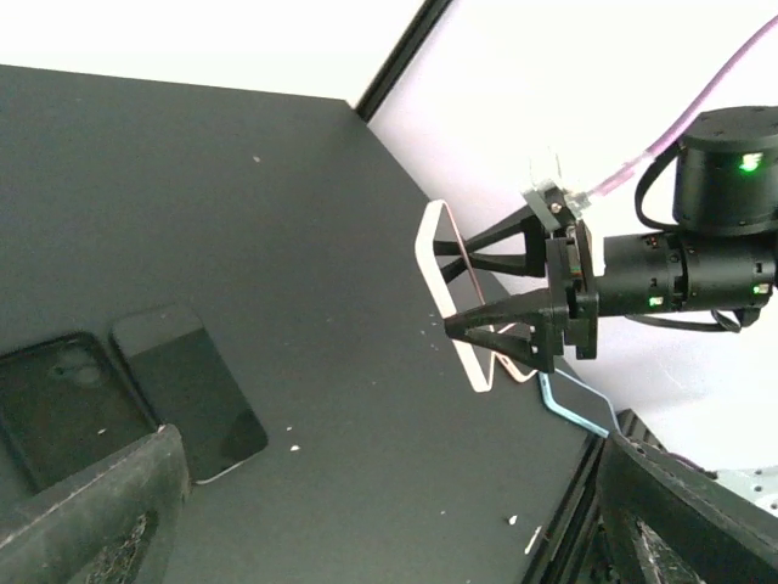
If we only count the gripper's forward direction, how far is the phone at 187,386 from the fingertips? 0.236 m
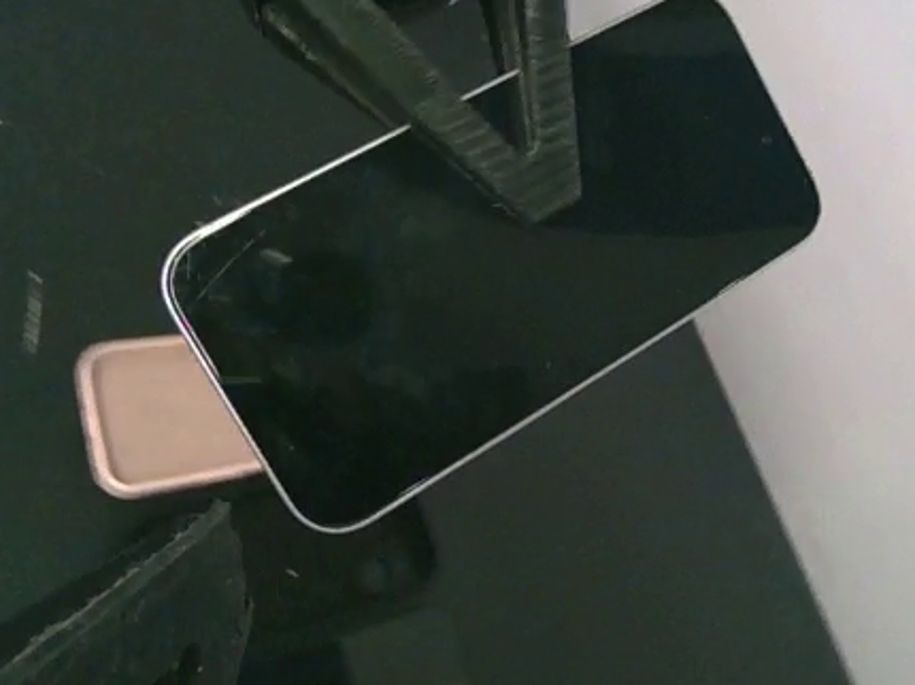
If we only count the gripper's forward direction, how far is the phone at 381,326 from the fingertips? 0.080 m
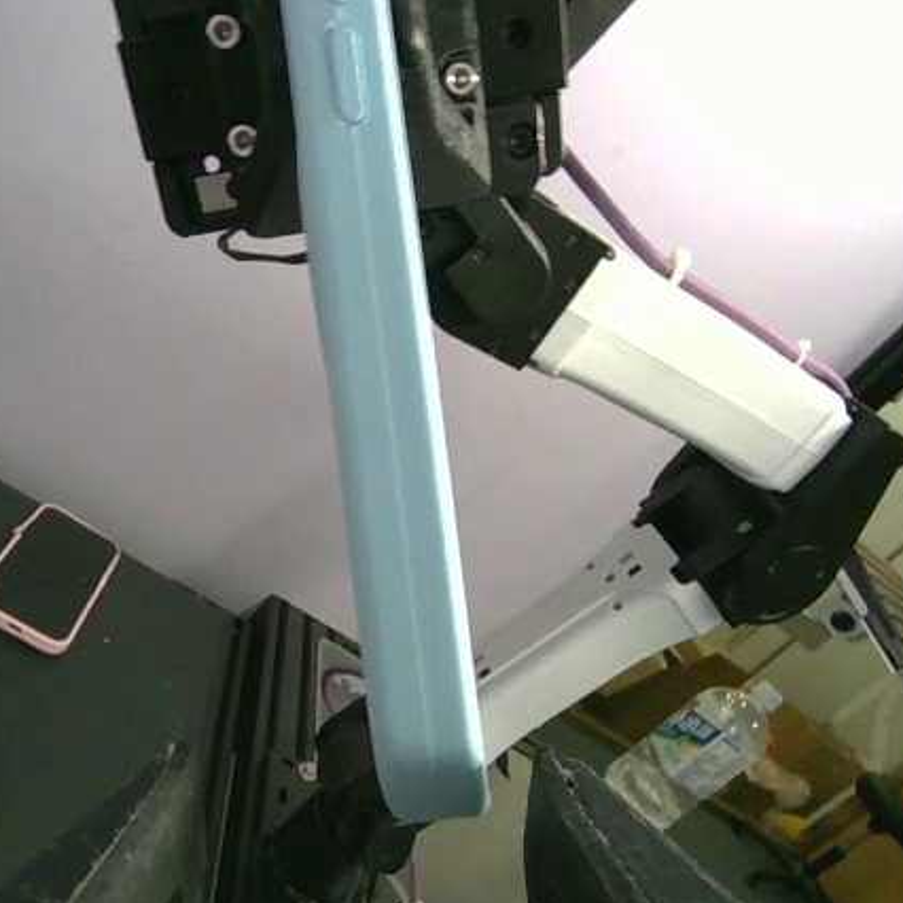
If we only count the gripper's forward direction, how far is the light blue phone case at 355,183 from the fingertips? 0.025 m
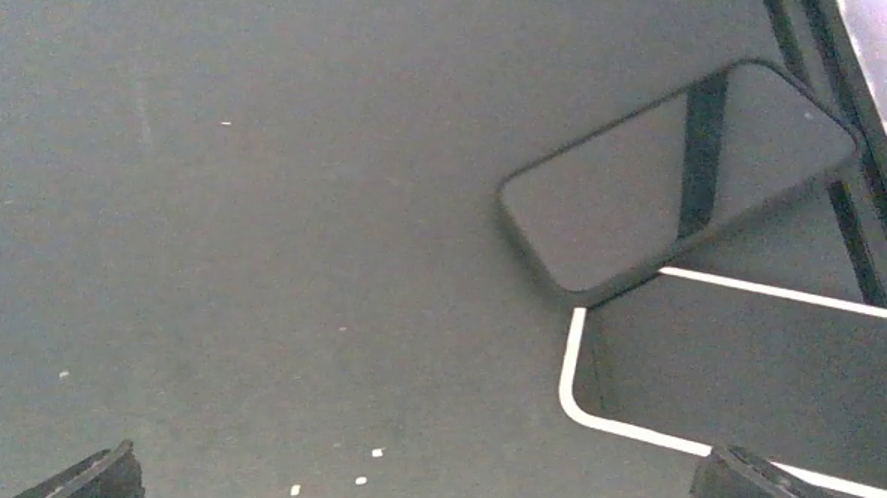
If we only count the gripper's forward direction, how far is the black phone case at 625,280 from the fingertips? 0.164 m
